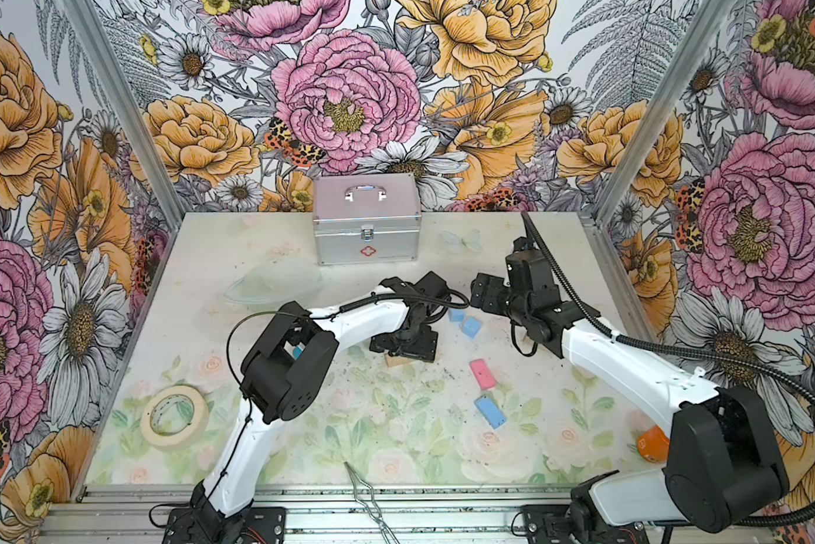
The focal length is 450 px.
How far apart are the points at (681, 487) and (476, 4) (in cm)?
83.8
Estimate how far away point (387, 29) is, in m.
0.891
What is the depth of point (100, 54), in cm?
87.8
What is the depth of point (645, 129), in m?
1.047
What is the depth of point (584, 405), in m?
0.900
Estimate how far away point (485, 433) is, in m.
0.866
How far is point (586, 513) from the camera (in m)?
0.665
